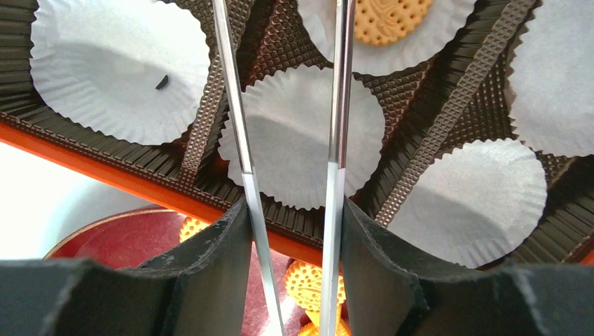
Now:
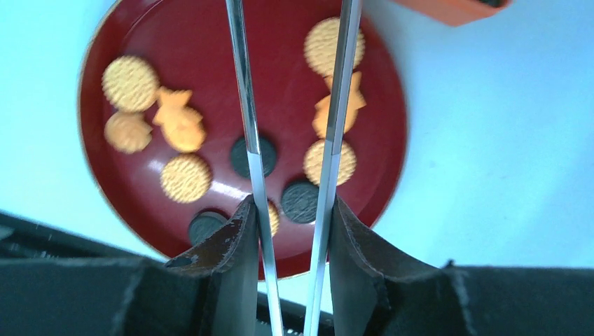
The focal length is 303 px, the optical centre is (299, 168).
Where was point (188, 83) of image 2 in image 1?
hidden
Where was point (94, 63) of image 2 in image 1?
hidden
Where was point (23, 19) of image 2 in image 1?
out of view
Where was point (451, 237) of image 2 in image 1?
out of view
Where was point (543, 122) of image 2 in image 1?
out of view
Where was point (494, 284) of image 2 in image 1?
on the gripper
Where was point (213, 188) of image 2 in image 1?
out of view
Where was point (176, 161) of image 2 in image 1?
out of view
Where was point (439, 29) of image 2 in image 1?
hidden
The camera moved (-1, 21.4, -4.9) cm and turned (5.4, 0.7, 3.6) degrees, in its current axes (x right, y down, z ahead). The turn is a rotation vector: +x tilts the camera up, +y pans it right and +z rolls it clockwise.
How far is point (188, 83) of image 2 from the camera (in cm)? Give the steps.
In image 1: hidden, so can't triangulate
Depth ≈ 28.1 cm
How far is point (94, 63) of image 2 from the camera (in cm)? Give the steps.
In image 1: hidden, so can't triangulate
Depth ≈ 26.3 cm
